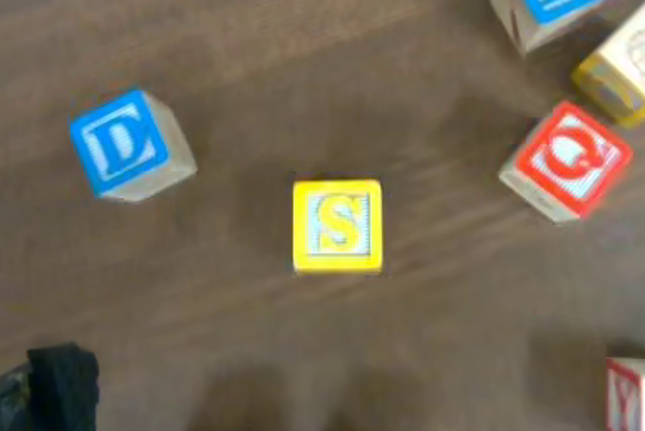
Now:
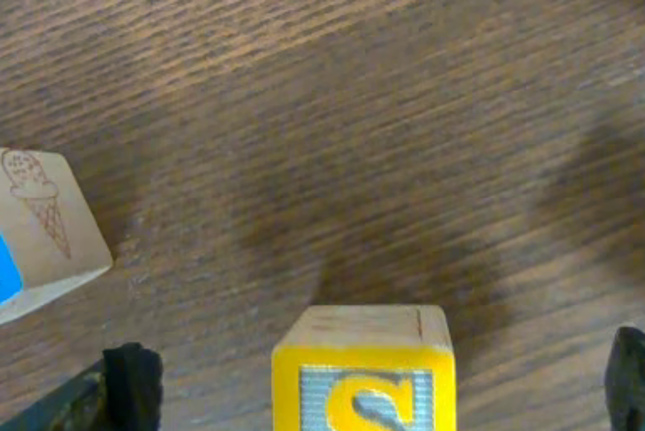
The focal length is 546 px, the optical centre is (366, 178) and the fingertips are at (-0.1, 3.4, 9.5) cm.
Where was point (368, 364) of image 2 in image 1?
[340, 191]
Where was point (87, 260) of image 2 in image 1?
[189, 162]
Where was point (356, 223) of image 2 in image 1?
[332, 148]
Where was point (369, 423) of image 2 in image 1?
[340, 219]
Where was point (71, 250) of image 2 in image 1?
[182, 154]
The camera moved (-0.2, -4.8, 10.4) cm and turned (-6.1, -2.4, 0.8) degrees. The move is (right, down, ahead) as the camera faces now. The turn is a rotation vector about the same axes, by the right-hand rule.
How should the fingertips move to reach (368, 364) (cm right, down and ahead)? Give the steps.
In image 1: (340, 191)
Lens distortion: small
With the camera's turn undone = (340, 191) rotated by (6.1, 2.4, -0.8) degrees = (363, 133)
Parallax in y = 133 - 364 = -231 px
Pixels from centre = 133 - 178 = -45 px
Depth = (focal length * move down - pixels from centre * move ahead) / parallax = (546 * (-4.8) - (-45) * 10.4) / (-231) = (-2620.8 - (-468)) / (-231) = -2152.8 / (-231) = 9.3 cm
Right of the camera = (x - centre x) * depth / focal length = (368 - 366) * 9.3 / 546 = 0.0 cm
Down from the camera = (y - centre y) * depth / focal length = (364 - 178) * 9.3 / 546 = 3.2 cm
Offset = (right, down, depth) - fingertips = (0.0, 3.2, 9.3) - (-0.1, 3.4, 9.5) = (0.1, -0.2, -0.2) cm
Between the fingers? yes
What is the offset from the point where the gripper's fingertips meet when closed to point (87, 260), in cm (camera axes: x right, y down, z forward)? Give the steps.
In image 1: (189, 162)
Lens distortion: small
With the camera's turn undone = (189, 162) rotated by (6.1, 2.4, -0.8) degrees = (212, 106)
Parallax in y = 106 - 260 = -154 px
Pixels from centre = 106 - 178 = -72 px
Depth = (focal length * move down - pixels from centre * move ahead) / parallax = (546 * (-4.8) - (-72) * 10.4) / (-154) = (-2620.8 - (-748.8)) / (-154) = -1872 / (-154) = 12.2 cm
Right of the camera = (x - centre x) * depth / focal length = (87 - 366) * 12.2 / 546 = -6.2 cm
Down from the camera = (y - centre y) * depth / focal length = (260 - 178) * 12.2 / 546 = 1.8 cm
Offset = (right, down, depth) - fingertips = (-6.2, 1.8, 12.2) - (-0.1, 3.4, 9.5) = (-6.1, -1.6, 2.7) cm
Between the fingers? no
